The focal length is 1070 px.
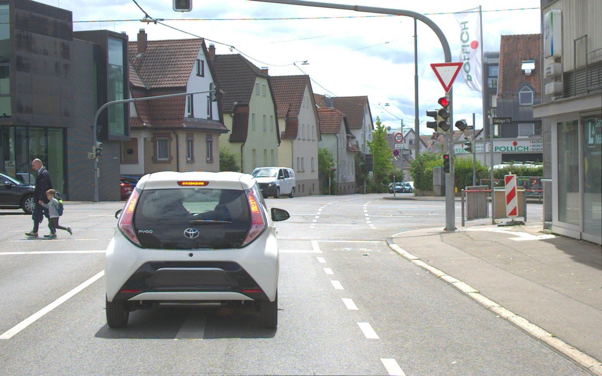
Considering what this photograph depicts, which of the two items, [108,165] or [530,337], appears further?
[108,165]

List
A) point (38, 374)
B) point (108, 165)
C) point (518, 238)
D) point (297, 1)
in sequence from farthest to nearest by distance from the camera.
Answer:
point (108, 165), point (297, 1), point (518, 238), point (38, 374)

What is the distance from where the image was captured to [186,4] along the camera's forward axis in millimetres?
24964

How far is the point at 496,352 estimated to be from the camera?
9.23 metres

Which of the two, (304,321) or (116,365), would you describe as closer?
(116,365)

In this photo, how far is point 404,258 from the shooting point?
62.7ft

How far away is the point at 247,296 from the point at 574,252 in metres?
10.1

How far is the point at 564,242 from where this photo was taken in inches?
788

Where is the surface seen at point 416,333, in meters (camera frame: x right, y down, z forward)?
(1.12, 1.40, 10.18)

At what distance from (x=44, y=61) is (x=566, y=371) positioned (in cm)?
4762

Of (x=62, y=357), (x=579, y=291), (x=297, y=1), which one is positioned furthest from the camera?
(x=297, y=1)

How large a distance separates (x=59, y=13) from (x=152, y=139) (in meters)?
17.7

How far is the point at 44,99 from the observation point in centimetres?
5285

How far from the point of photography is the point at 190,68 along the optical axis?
73.2m

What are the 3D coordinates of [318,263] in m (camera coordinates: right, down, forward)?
(0.32, 1.29, 17.62)

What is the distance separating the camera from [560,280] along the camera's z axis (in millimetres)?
14389

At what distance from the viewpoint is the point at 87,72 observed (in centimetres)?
5856

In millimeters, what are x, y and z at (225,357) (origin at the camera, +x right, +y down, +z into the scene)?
(-597, 1401, 8726)

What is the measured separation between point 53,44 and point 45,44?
0.36m

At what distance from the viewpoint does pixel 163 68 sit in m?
73.9

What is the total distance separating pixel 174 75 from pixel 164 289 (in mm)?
64330

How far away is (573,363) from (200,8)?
58.5 feet

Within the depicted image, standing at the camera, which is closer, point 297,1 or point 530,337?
point 530,337
